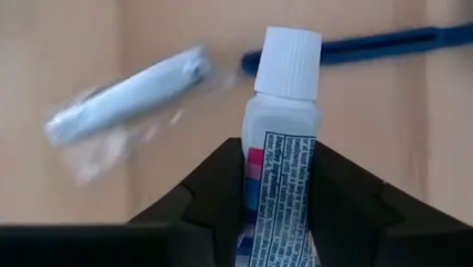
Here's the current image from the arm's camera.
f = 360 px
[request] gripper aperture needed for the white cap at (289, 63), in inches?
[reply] 0.6 inches
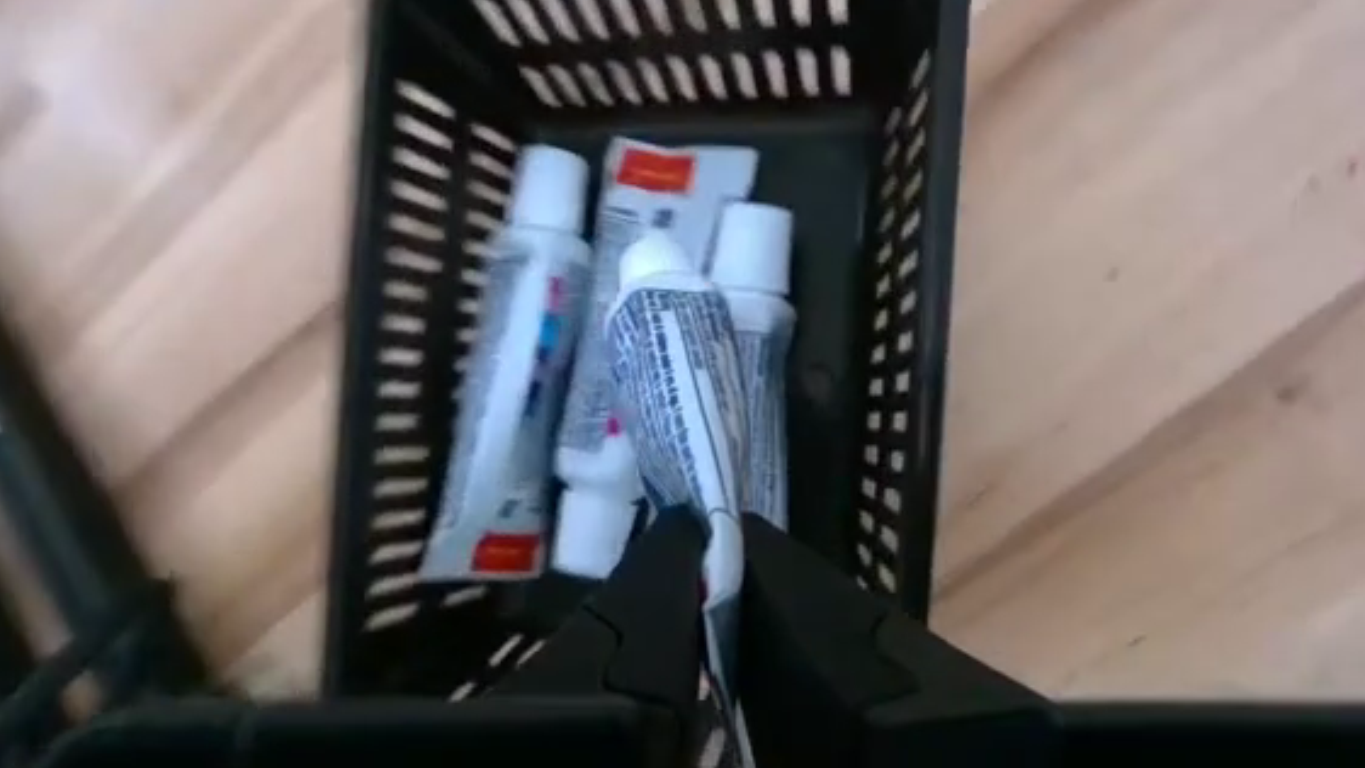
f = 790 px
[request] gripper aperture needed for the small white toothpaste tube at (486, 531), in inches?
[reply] 0.9 inches
